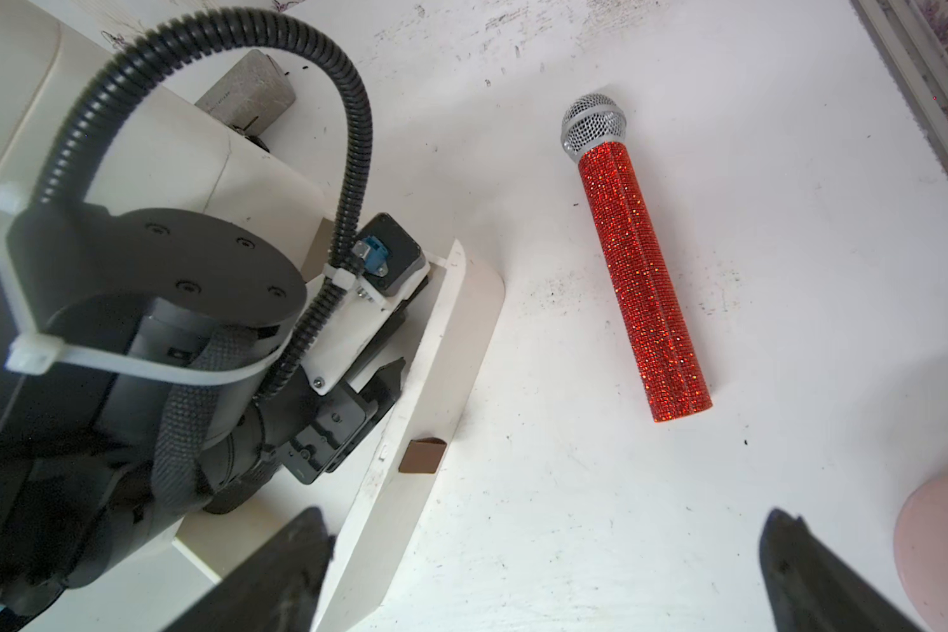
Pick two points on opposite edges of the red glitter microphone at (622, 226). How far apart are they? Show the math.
True size: about 22.0 cm
Endpoints: (583, 97), (680, 416)
Size in the image = sqrt((680 - 583)^2 + (416 - 97)^2) = 333 px
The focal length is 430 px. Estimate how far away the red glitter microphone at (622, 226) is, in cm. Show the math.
Distance from the camera = focal length * true size / size in the image = 430 * 22.0 / 333 = 28.4 cm
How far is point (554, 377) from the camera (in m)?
0.326
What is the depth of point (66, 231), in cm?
12.2
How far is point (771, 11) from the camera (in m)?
0.348
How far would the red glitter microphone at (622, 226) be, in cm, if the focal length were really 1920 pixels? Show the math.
Distance from the camera = focal length * true size / size in the image = 1920 * 22.0 / 333 = 126.8 cm
